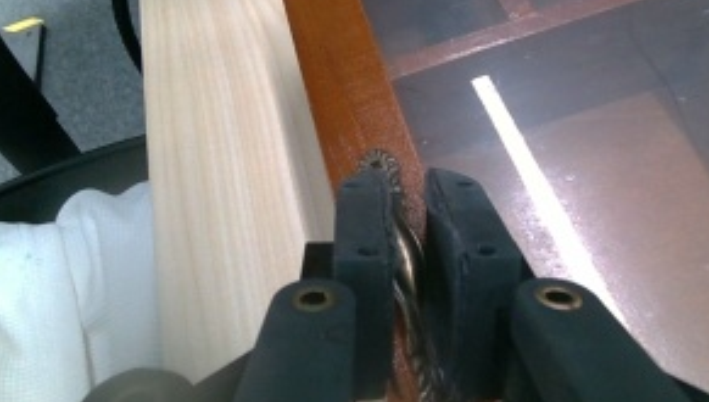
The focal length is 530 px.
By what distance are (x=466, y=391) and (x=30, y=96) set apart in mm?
428

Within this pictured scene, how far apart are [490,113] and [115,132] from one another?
3.525 feet

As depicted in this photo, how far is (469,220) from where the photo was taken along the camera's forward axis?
0.09 meters

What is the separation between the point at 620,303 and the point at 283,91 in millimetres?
149

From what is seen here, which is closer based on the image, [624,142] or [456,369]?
[456,369]

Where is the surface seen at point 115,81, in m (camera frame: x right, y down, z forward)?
(-0.532, -0.266, 1.167)

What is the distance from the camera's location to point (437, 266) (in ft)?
0.30

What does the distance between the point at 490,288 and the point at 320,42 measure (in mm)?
106

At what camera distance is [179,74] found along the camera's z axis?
240 mm

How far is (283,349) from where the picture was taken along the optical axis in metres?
0.06

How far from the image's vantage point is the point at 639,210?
0.16m

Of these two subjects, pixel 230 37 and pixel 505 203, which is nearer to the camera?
pixel 505 203

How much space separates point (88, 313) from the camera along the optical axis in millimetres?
263

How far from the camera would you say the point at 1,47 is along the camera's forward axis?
36.1 cm

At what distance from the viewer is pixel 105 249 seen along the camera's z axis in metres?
0.28

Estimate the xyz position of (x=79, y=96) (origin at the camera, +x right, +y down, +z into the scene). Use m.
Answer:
(-0.614, -0.234, 1.169)

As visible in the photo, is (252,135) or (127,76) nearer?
(252,135)

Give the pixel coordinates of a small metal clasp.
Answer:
(403, 257)
